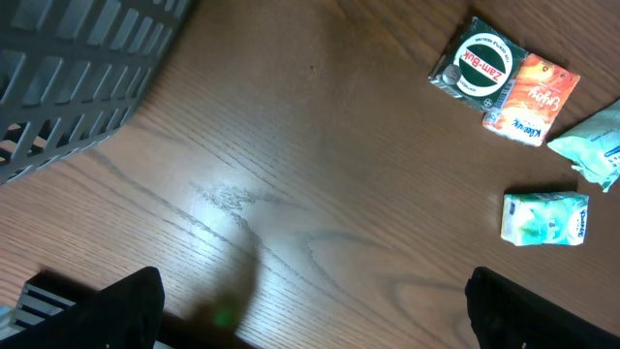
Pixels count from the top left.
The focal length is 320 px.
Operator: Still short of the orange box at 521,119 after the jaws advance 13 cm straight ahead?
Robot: Yes
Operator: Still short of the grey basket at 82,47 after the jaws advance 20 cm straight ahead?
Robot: No
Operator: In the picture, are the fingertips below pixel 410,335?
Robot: No.
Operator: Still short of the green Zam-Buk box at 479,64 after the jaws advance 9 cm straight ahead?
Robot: Yes
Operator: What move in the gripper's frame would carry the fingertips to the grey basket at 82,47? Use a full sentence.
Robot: In the end effector's frame, the offset from the fingertips to the grey basket at 82,47 is 12.0 cm to the left, 6.1 cm up and 10.6 cm forward.
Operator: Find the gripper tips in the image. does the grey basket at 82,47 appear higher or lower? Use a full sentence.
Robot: In the image, the grey basket at 82,47 appears higher than the gripper tips.
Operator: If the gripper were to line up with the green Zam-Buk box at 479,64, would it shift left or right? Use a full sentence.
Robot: To grasp the green Zam-Buk box at 479,64, the jaws have to slide right.
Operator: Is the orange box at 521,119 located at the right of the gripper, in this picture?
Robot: Yes
